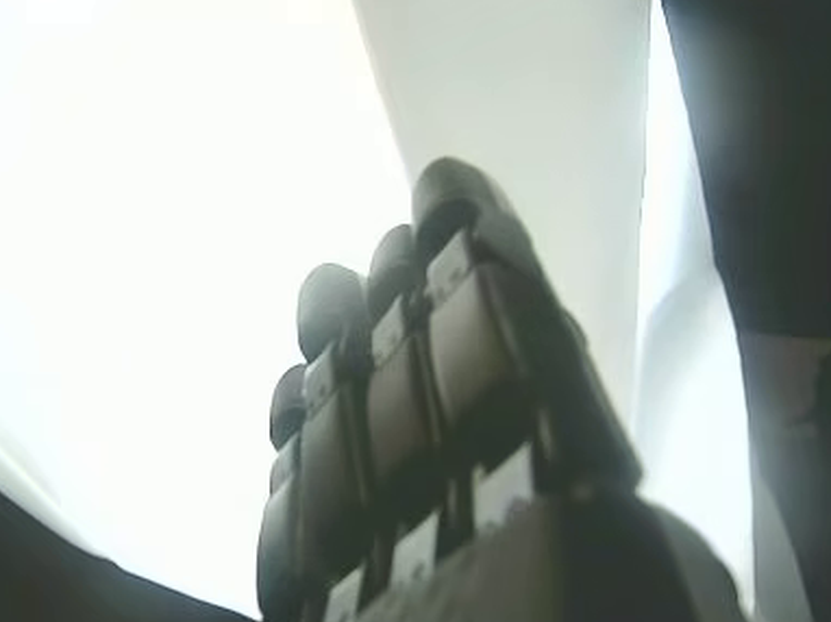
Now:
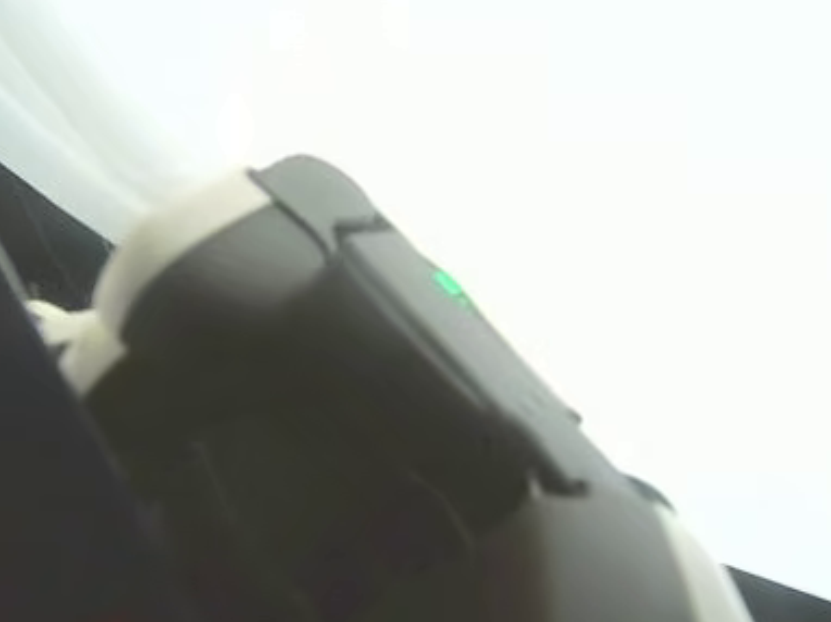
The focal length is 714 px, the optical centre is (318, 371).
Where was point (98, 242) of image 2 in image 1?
out of view
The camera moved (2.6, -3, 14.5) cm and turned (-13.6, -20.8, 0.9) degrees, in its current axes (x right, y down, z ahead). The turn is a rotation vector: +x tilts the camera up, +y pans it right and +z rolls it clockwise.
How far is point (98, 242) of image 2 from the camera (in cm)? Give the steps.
In image 1: out of view, so can't triangulate
Estimated depth ≈ 53.1 cm
